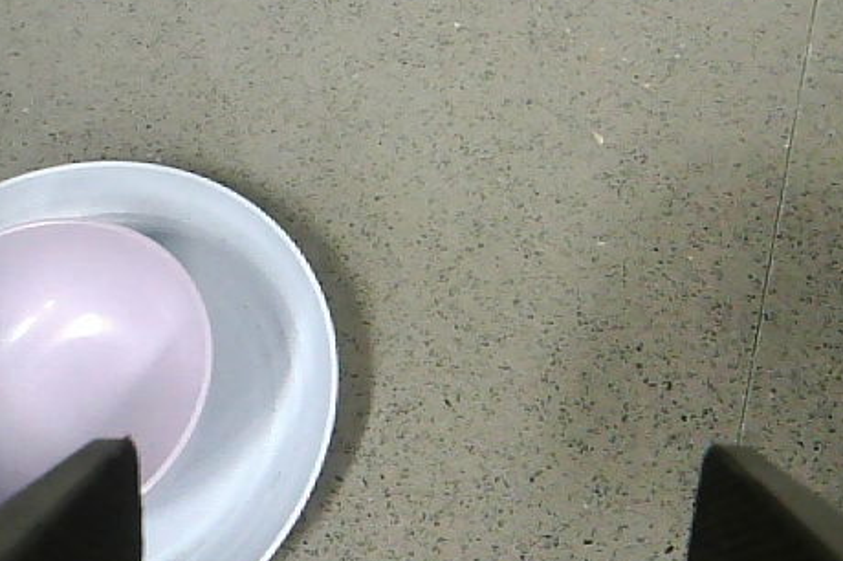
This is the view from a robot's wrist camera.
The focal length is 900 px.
The bowl at [61, 336], left or right of the fingertips, and how much? Give it in m.
Roughly 0.163 meters left for the bowl at [61, 336].
What is the projected distance from the fingertips to the bowl at [61, 336] along the approach direction? Give it in m.
0.274 meters forward.
